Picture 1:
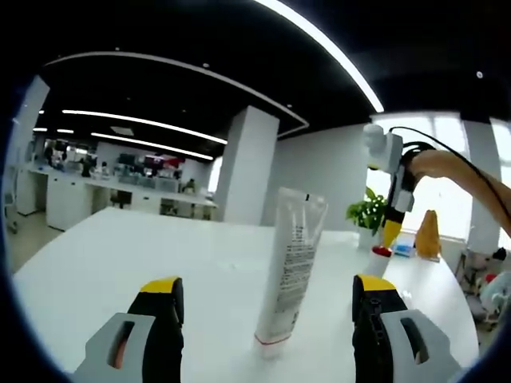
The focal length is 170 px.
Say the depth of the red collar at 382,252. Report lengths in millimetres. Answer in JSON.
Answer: {"result_mm": 227}
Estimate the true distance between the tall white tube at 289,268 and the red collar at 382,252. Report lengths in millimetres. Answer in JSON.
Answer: {"result_mm": 208}
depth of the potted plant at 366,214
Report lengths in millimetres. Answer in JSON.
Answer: {"result_mm": 853}
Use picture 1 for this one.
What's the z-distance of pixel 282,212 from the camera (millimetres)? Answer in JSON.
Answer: {"result_mm": 130}
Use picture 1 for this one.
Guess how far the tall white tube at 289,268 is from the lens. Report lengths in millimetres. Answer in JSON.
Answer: {"result_mm": 129}
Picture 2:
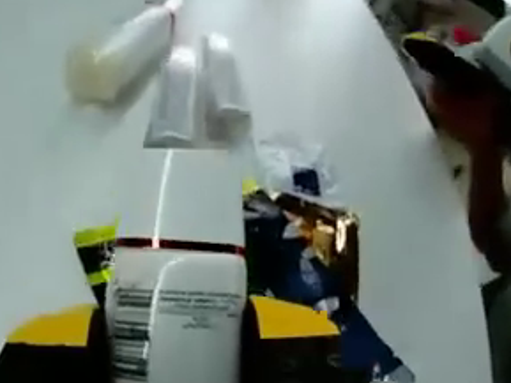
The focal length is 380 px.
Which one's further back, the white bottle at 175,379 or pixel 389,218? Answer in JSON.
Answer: {"result": "pixel 389,218"}
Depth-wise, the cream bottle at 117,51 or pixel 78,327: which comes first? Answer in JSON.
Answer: {"result": "pixel 78,327"}
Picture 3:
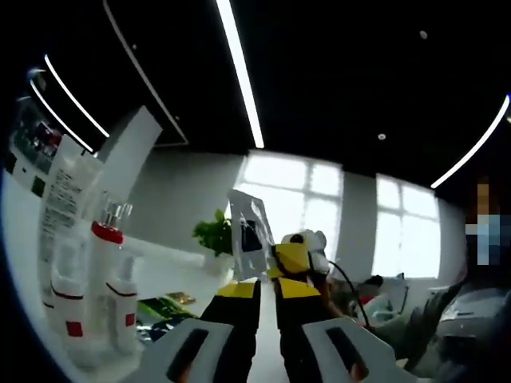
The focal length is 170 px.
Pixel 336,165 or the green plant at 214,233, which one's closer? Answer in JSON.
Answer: {"result": "green plant at 214,233"}
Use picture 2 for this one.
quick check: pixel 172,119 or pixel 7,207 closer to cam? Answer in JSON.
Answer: {"result": "pixel 7,207"}
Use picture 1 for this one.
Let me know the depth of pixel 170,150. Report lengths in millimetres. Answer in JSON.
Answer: {"result_mm": 4517}
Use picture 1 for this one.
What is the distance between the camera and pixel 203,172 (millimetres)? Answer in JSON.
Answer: {"result_mm": 4777}
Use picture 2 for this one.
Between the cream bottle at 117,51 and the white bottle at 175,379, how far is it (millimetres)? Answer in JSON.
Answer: {"result_mm": 224}
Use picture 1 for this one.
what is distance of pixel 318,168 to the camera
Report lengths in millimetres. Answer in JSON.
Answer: {"result_mm": 3020}
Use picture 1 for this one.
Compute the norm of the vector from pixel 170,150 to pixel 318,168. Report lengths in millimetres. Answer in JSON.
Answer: {"result_mm": 4276}
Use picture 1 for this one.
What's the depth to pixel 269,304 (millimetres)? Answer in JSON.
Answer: {"result_mm": 128}
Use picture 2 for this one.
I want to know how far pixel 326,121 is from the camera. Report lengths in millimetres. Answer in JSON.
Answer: {"result_mm": 319}
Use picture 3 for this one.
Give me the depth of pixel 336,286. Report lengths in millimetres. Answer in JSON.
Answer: {"result_mm": 1863}
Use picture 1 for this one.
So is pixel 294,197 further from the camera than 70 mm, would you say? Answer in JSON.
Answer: {"result": true}
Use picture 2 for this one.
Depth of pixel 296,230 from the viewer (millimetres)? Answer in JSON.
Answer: {"result_mm": 217}
